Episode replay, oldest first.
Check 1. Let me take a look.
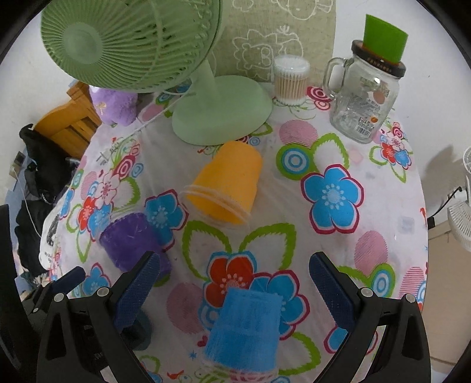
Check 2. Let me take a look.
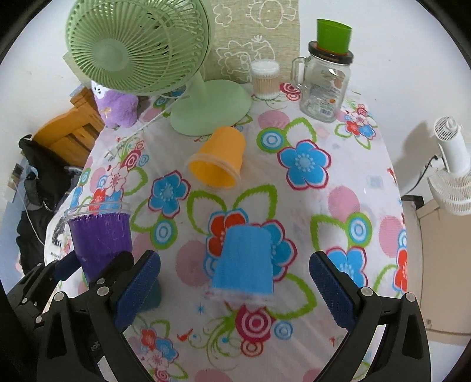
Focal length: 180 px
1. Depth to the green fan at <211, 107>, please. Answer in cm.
32 centimeters
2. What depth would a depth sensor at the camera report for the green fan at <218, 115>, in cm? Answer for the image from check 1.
25 centimeters
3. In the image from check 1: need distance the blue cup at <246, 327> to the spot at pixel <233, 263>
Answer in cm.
8 centimeters
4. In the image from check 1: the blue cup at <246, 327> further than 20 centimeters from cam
No
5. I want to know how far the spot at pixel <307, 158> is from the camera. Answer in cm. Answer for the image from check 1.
22 centimeters
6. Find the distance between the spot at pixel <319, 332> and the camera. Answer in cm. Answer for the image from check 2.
17 centimeters
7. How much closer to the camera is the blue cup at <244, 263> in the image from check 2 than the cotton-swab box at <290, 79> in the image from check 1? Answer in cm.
5 centimeters
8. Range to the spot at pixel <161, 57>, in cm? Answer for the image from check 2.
14 centimeters
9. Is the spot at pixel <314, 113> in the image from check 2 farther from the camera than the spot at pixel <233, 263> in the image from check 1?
Yes
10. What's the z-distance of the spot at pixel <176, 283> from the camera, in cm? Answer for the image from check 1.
19 centimeters
